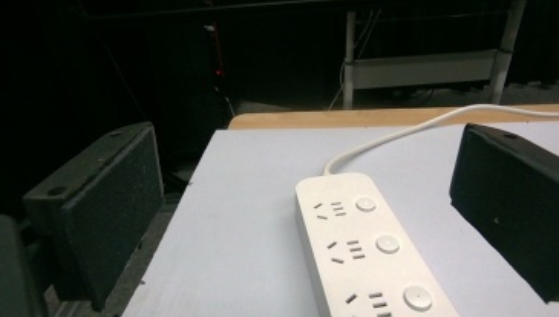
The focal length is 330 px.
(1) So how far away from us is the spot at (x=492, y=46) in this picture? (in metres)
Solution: 2.06 m
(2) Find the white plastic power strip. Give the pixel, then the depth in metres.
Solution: (x=371, y=251), 0.22 m
